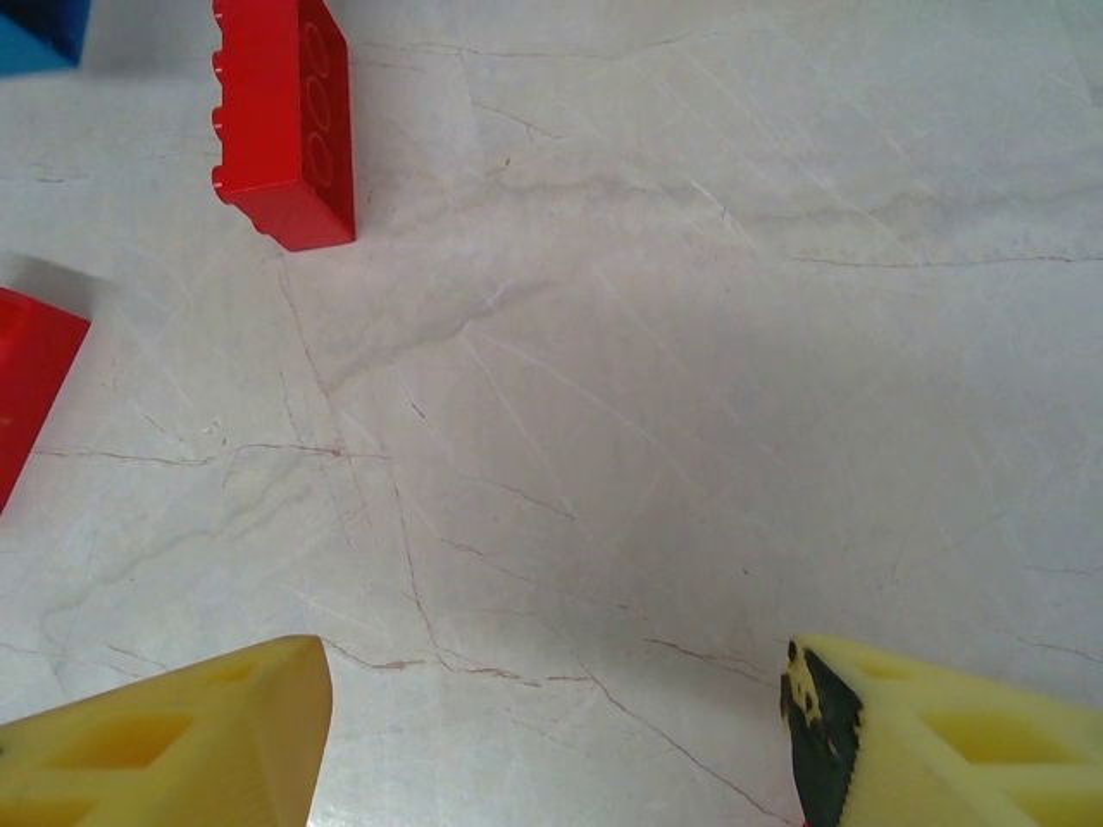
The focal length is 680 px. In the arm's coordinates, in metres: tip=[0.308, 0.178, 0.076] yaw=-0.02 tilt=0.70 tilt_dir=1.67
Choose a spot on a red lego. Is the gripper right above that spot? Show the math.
Red lego: at (283, 112)
Going straight down, the gripper lands at: (582, 634)
Offset right in the image ≈ -0.064 m
Offset up in the image ≈ 0.117 m
Image right, in the arm's axes = (cos(yaw), sin(yaw)) = (cos(-0.02), sin(-0.02)) = (1.000, -0.020)
Image up, in the arm's axes = (-sin(yaw), cos(yaw)) = (0.020, 1.000)
Move = offset right · image right + offset up · image up = -0.064 · (1.000, -0.020) + 0.117 · (0.020, 1.000) = (-0.062, 0.118) m
Goal = tip + move = (0.308, 0.178) + (-0.062, 0.118) = (0.246, 0.296) m
Distance to move = √((-0.062)² + 0.118²) = 0.133 m
Lined up (within 0.02 m)? 0.133 ≥ 0.02, so no
